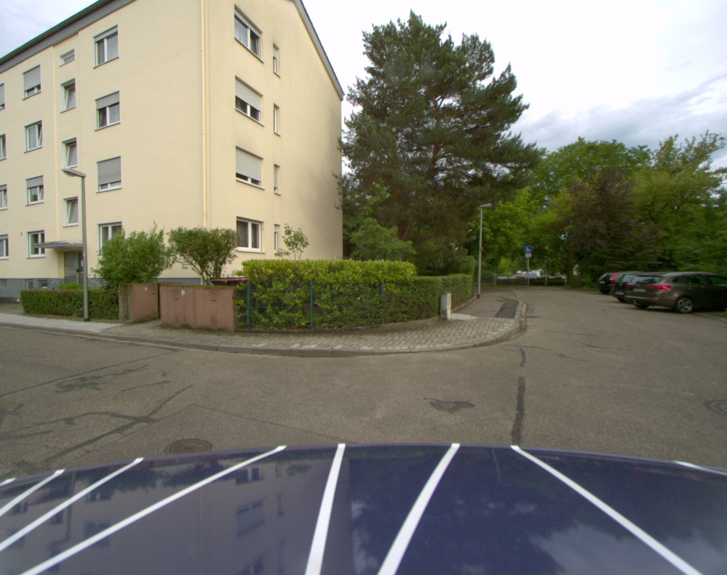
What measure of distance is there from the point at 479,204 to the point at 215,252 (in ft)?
44.3

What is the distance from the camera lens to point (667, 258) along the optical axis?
25793 millimetres

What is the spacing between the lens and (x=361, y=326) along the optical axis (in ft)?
26.8

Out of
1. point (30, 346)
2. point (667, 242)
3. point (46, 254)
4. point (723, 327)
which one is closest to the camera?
point (30, 346)

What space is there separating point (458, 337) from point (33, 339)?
435 inches

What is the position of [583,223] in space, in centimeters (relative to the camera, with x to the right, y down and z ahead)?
(1529, -454, 2469)

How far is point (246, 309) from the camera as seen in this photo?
25.3 feet

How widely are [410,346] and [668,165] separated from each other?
35.3 metres

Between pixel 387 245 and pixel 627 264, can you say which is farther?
pixel 627 264

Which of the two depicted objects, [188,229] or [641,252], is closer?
[188,229]

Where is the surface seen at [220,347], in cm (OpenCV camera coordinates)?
(-309, 128, 705)

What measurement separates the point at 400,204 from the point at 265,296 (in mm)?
9786

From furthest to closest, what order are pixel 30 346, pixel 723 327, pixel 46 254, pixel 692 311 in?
pixel 46 254 > pixel 692 311 > pixel 723 327 > pixel 30 346

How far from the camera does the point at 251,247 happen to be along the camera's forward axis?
46.3 feet

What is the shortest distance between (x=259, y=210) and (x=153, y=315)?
624 cm

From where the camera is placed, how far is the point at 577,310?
14.3 m

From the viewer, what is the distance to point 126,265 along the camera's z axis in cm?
947

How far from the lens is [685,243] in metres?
22.4

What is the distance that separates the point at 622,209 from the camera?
25523 mm

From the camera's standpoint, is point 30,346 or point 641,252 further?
point 641,252

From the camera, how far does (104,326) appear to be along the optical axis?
9.45 meters

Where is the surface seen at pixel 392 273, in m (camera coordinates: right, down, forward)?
(0.68, -0.37, 8.52)

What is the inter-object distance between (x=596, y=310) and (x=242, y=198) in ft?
49.4
